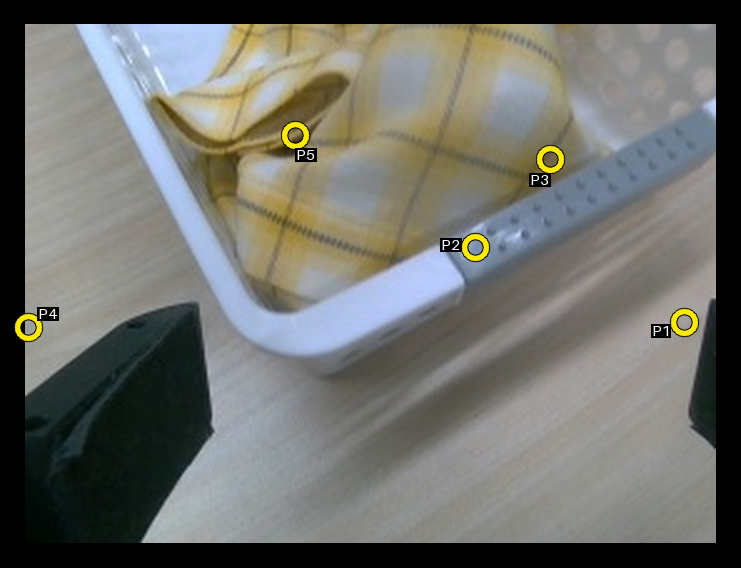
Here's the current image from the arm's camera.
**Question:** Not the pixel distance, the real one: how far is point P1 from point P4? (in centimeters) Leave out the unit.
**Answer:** 22.9

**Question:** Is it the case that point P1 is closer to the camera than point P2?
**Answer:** no

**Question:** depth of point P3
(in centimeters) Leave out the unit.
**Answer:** 13.4

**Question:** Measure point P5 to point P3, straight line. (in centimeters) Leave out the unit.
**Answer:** 7.5

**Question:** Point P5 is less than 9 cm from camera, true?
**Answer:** no

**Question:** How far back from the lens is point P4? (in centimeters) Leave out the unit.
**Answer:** 18.9

